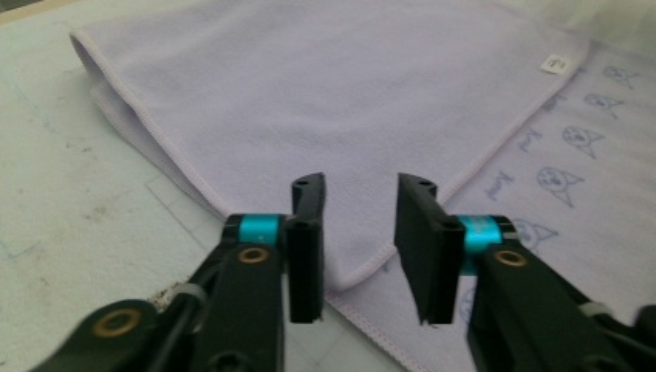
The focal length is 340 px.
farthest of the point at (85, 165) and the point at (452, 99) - The point at (452, 99)
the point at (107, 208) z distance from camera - 189 mm
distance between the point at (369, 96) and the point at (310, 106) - 46 mm
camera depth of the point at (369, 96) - 257 mm
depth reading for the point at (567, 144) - 232 mm
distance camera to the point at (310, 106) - 249 mm
